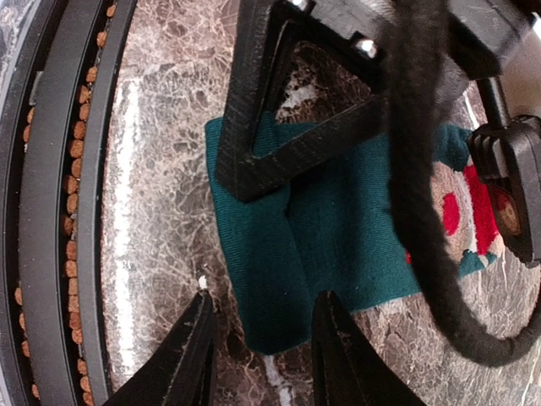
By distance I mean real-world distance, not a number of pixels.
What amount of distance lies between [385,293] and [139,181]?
11.7 cm

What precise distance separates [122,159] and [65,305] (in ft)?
0.221

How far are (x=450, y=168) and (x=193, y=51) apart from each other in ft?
0.492

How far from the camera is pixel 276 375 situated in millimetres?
112

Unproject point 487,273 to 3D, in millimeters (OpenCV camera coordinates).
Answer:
(145, 45, 144)

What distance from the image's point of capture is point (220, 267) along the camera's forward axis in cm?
11.1

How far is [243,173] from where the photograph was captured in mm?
92

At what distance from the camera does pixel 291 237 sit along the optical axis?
0.104 m

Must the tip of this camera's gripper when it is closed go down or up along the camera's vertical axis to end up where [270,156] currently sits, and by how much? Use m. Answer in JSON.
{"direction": "up", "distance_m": 0.044}

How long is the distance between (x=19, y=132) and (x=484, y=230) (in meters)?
0.258

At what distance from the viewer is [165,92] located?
0.112m

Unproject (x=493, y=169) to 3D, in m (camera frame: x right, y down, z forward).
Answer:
(0.078, -0.011, 0.076)

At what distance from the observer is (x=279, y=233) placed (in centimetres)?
10.0

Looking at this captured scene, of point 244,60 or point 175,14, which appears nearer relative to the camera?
point 244,60

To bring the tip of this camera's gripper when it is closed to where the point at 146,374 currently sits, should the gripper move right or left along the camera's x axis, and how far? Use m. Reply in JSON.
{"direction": "left", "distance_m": 0.023}

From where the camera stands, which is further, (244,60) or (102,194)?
(102,194)

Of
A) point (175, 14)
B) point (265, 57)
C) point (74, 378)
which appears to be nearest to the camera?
point (265, 57)

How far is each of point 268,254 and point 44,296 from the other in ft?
0.315

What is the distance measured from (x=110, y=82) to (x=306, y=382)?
0.525ft

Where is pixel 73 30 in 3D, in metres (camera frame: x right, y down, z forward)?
(-0.092, -0.085, 0.104)

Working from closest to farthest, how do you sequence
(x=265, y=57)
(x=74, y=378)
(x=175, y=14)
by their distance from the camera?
(x=265, y=57), (x=74, y=378), (x=175, y=14)

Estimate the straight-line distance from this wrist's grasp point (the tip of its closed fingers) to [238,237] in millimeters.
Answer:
27

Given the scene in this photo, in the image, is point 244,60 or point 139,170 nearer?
point 244,60

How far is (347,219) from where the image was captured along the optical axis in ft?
0.393

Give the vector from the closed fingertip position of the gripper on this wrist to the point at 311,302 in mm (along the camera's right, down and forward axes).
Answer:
(19, 11, 33)

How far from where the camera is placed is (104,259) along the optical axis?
102 millimetres

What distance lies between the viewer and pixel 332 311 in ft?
0.213
